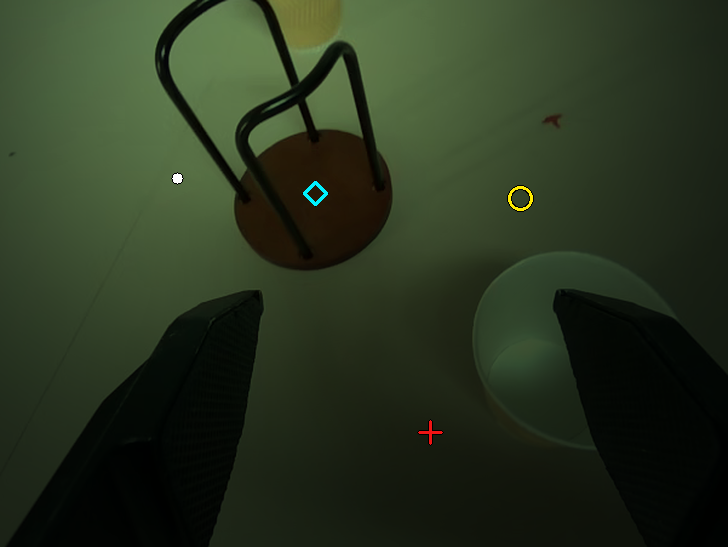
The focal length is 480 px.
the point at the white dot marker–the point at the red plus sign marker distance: 25.3 cm
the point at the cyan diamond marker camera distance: 31.8 cm
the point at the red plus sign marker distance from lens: 25.0 cm
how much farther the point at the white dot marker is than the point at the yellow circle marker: 5.5 cm
